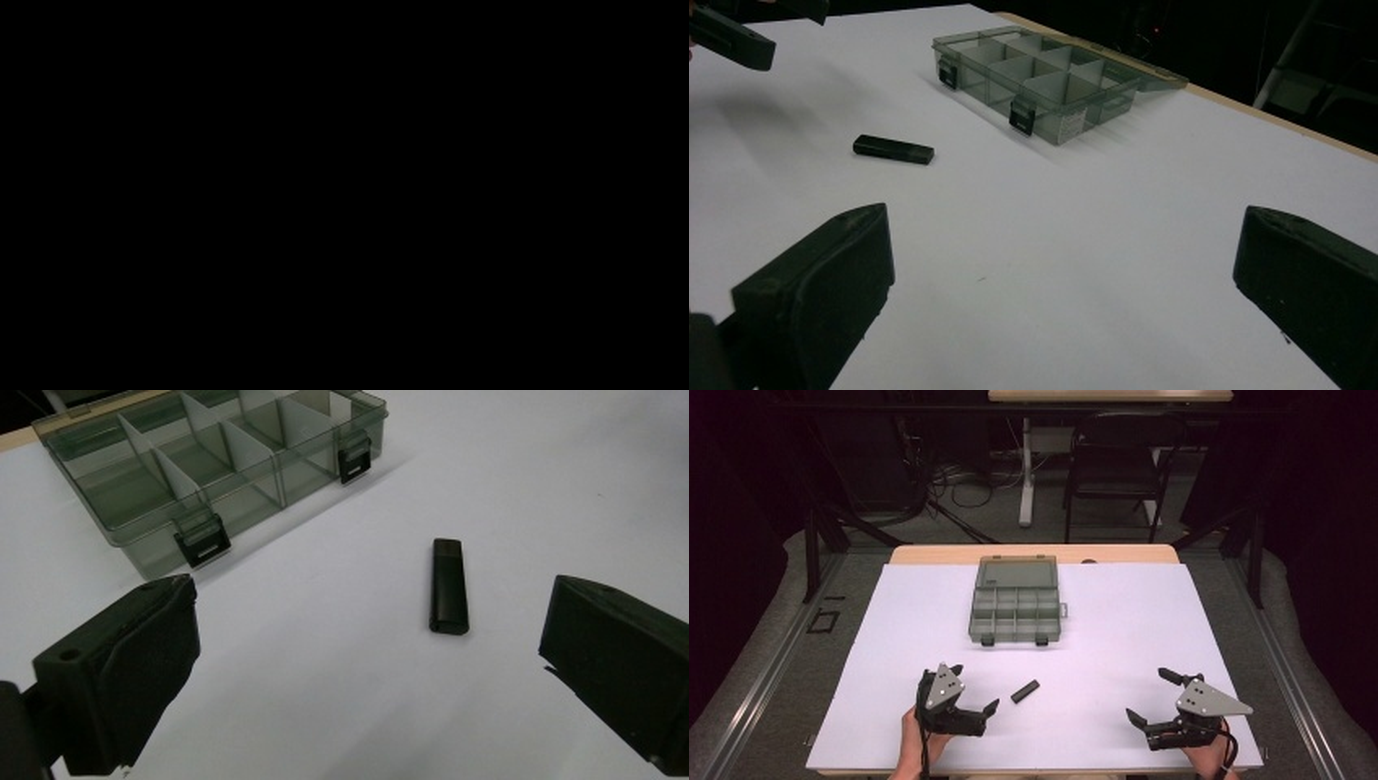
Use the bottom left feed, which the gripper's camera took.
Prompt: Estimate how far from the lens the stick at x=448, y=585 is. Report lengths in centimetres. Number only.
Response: 18.3

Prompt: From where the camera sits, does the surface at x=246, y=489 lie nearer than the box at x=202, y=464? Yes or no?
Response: Yes.

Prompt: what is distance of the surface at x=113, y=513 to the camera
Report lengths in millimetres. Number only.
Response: 236

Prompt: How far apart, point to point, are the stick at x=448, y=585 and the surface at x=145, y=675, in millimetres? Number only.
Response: 148

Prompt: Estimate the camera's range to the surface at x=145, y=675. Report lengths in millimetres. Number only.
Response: 70

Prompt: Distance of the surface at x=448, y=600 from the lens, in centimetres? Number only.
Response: 17.6

